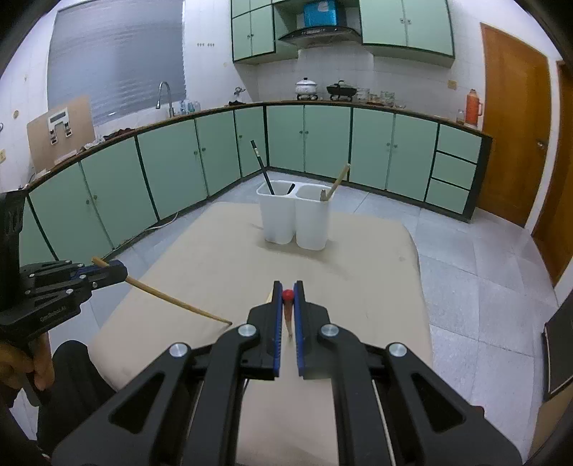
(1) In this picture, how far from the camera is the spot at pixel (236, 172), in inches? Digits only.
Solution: 80.5
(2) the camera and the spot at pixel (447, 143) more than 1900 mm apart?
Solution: No
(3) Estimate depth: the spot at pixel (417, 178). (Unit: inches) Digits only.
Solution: 61.7
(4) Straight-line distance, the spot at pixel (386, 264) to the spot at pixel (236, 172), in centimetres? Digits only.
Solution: 188.5
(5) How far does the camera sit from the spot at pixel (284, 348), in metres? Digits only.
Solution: 0.292
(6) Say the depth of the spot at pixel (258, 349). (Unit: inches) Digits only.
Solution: 2.9
